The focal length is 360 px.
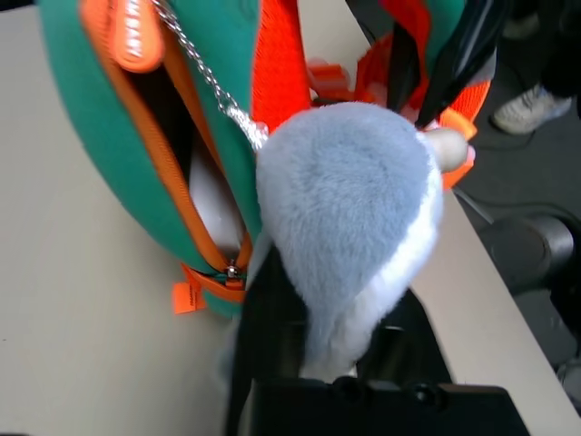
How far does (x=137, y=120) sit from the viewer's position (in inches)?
4.48

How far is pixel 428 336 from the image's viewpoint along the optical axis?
84mm

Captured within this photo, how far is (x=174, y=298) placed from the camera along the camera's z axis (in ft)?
0.948

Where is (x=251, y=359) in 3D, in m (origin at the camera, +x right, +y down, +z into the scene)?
(-0.008, 0.030, 0.077)

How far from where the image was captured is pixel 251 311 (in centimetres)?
8.5

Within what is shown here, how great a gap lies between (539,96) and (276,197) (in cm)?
111.3

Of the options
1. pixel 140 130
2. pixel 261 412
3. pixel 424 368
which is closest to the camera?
pixel 261 412

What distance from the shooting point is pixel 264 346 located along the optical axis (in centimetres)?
7.9

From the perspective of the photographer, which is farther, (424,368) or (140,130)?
(140,130)

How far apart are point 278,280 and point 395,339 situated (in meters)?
0.032

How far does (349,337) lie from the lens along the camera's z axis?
3.32 inches

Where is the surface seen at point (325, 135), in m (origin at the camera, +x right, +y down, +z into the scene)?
(0.009, -0.021, 0.090)

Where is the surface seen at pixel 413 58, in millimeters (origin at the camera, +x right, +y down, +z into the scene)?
(50, -66, 144)

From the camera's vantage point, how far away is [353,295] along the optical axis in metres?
0.082

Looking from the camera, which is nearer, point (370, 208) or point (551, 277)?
point (370, 208)

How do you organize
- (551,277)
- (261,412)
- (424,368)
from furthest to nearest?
(551,277), (424,368), (261,412)

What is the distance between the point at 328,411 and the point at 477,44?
0.136 m

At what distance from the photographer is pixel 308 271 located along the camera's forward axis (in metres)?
0.085

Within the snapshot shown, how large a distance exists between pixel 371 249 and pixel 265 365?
34 mm

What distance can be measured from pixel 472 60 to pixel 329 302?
11.1 cm

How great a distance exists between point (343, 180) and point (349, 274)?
2.2 centimetres

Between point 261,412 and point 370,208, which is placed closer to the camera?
point 261,412

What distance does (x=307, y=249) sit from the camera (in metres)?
0.085
